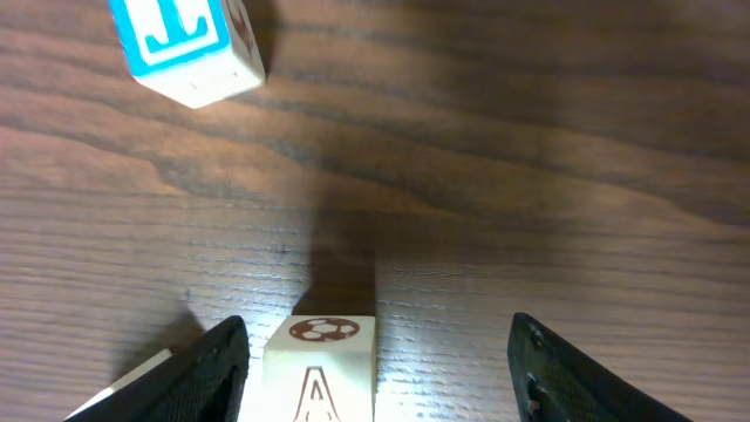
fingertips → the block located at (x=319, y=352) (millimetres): 17
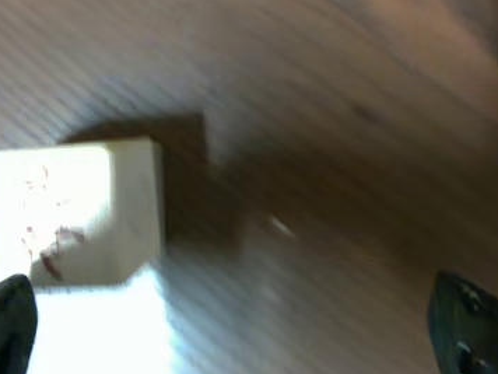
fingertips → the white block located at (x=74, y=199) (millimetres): 39
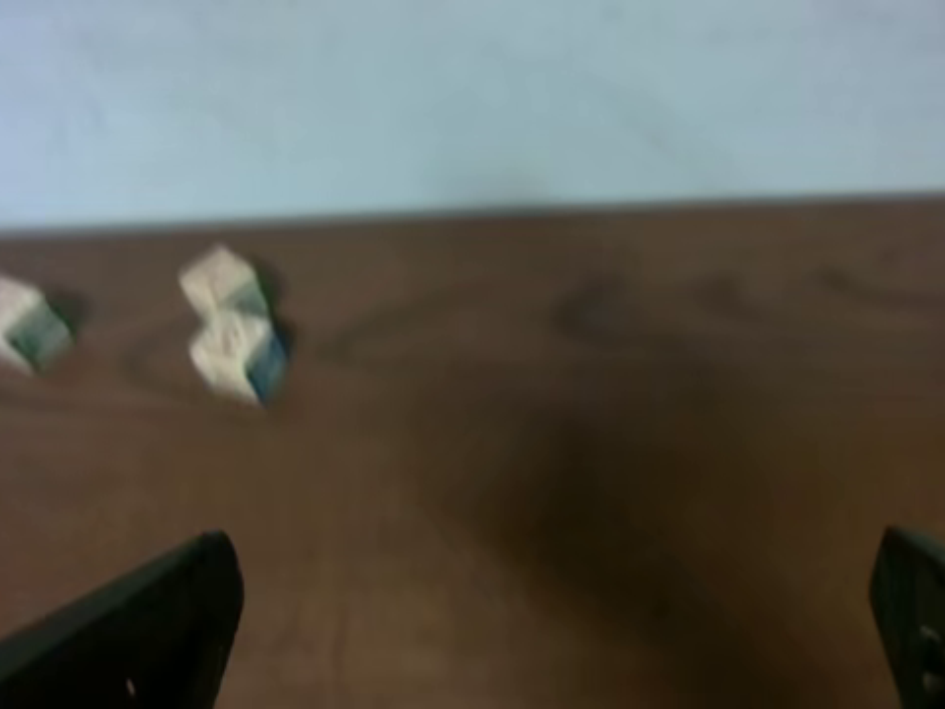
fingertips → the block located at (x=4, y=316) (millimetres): 367
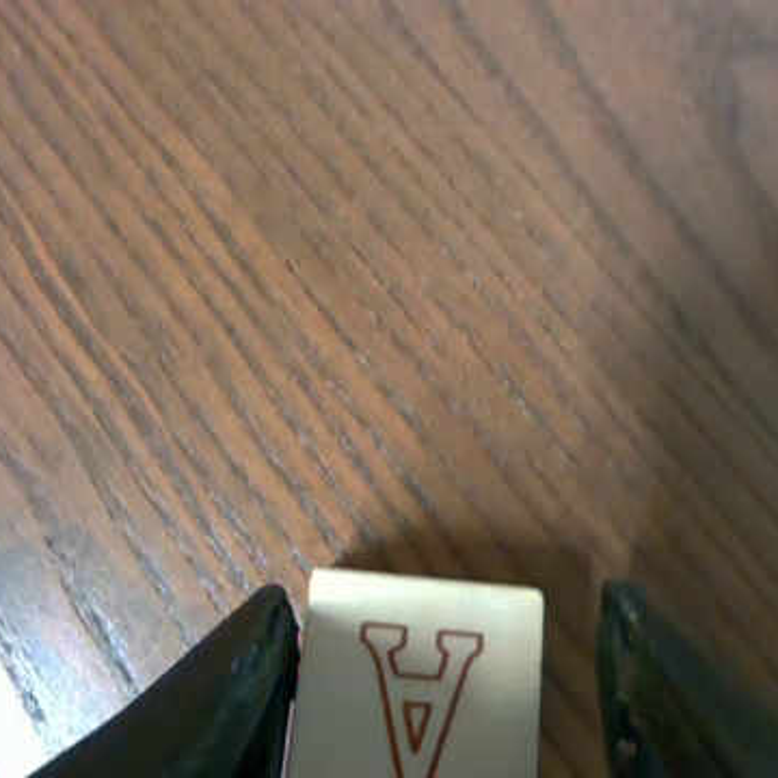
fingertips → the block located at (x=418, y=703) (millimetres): 14
